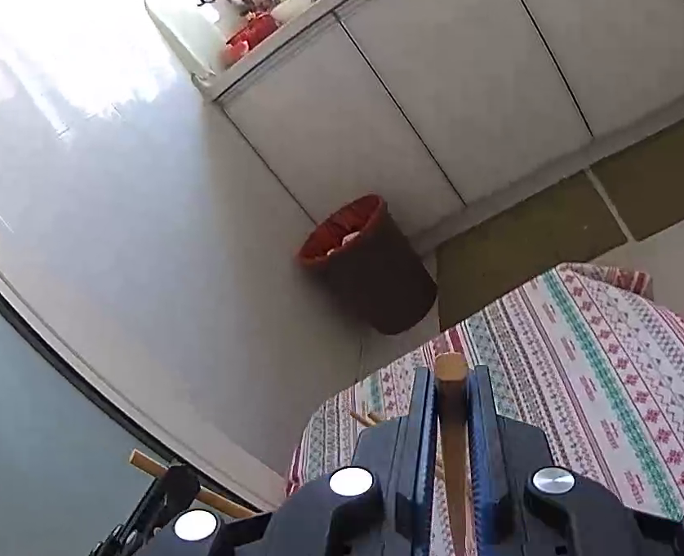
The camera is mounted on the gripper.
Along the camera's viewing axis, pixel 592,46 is 103.6 cm out.
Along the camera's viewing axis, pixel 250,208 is 123.5 cm out.
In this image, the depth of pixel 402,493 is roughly 7.8 cm.
